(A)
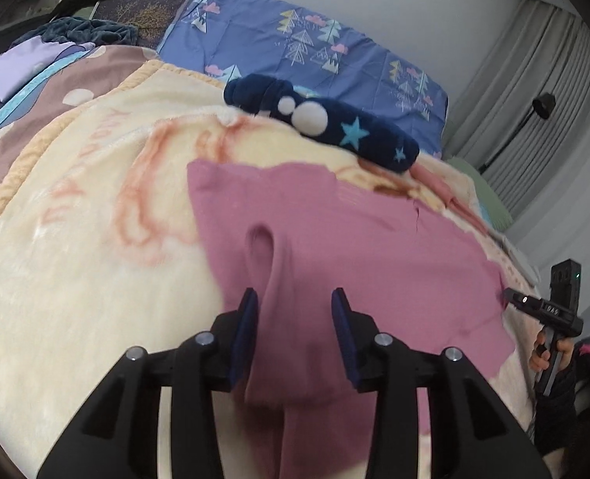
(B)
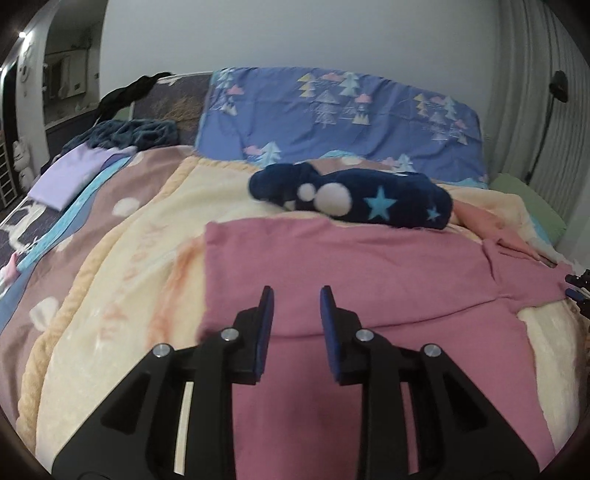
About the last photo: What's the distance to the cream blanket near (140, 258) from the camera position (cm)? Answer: ~27.1 cm
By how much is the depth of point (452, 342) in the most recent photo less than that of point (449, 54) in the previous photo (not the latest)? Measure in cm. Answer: 78.2 cm
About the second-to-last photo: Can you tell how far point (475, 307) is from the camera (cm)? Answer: ~21.4 cm
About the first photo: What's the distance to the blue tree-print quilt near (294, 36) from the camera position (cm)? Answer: ~74.5 cm
